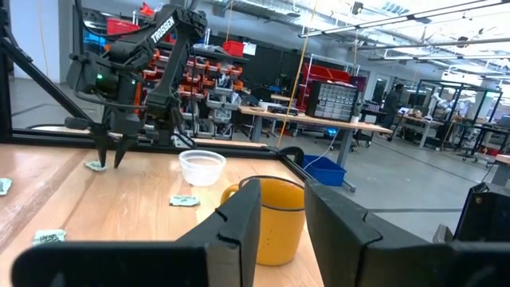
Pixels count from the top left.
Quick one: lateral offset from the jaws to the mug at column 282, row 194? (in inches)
Right 1.2 in
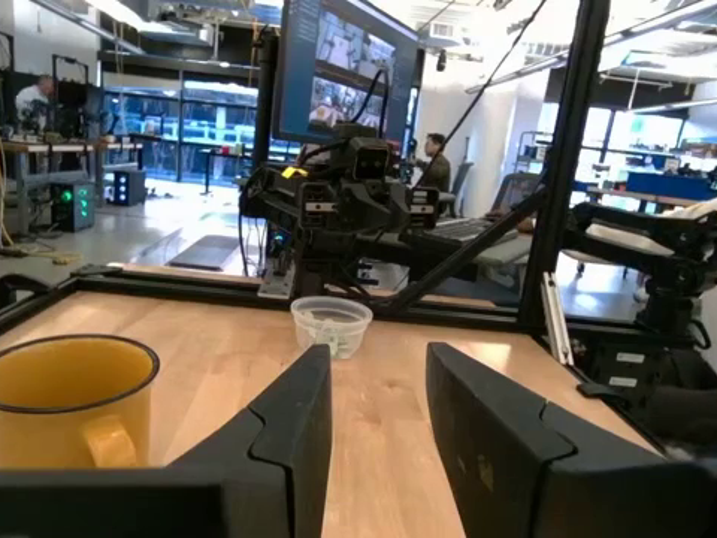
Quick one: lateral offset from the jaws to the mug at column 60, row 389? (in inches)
Left 8.6 in
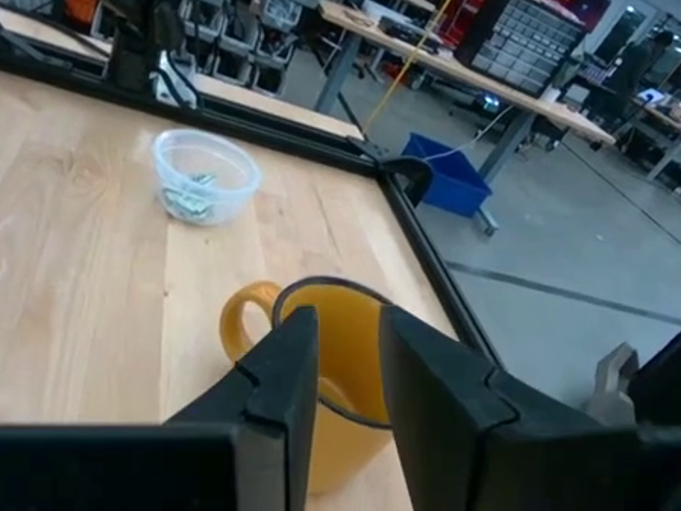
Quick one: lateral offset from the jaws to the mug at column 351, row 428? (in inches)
Right 0.6 in
